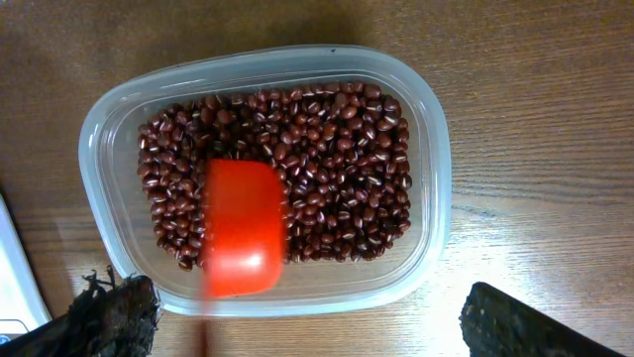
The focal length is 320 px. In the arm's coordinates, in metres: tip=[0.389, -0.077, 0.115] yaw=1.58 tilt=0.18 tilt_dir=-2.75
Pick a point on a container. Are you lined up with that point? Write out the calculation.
Container: pixel (322, 287)
Where the gripper would land: (324, 209)
Offset right in the picture ≈ 0.000 m
Offset up in the picture ≈ -0.036 m
Picture right, in the arm's axes = (cos(yaw), sin(yaw)) = (cos(1.58), sin(1.58)) = (-0.009, 1.000)
Picture up, in the arm's axes = (-sin(yaw), cos(yaw)) = (-1.000, -0.009)
Move = offset right × picture right + offset up × picture up = 0.000 × (-0.009, 1.000) + (-0.036) × (-1.000, -0.009) = (0.036, 0.000) m
New position = tip + move = (0.389, -0.077) + (0.036, 0.000) = (0.425, -0.077) m
Distance to move = √(0.036² + 0.000²) = 0.036 m
Lined up (within 0.02 m)? 0.036 ≥ 0.02, so no
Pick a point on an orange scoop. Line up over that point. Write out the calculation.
Orange scoop: pixel (243, 253)
Where the gripper would land: (324, 209)
Offset right in the picture ≈ -0.036 m
Offset up in the picture ≈ -0.014 m
Picture right, in the arm's axes = (cos(yaw), sin(yaw)) = (cos(1.58), sin(1.58)) = (-0.009, 1.000)
Picture up, in the arm's axes = (-sin(yaw), cos(yaw)) = (-1.000, -0.009)
Move = offset right × picture right + offset up × picture up = -0.036 × (-0.009, 1.000) + (-0.014) × (-1.000, -0.009) = (0.014, -0.036) m
New position = tip + move = (0.389, -0.077) + (0.014, -0.036) = (0.403, -0.113) m
Distance to move = √(0.014² + (-0.036)²) = 0.039 m
Lined up before the move (within 0.02 m)? 0.039 ≥ 0.02, so no
